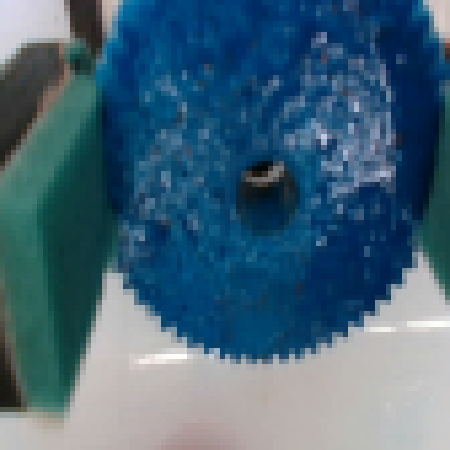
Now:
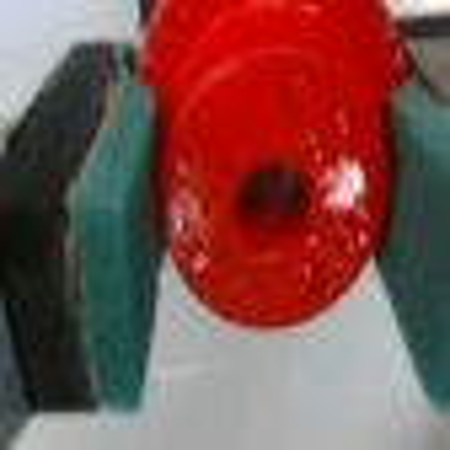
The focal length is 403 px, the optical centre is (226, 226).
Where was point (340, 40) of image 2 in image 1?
out of view
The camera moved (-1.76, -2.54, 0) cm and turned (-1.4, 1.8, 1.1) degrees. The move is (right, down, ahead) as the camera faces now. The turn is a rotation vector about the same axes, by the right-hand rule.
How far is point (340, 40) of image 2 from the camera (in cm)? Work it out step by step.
Same point in image 1: out of view, so can't triangulate
Depth ≈ 10.4 cm
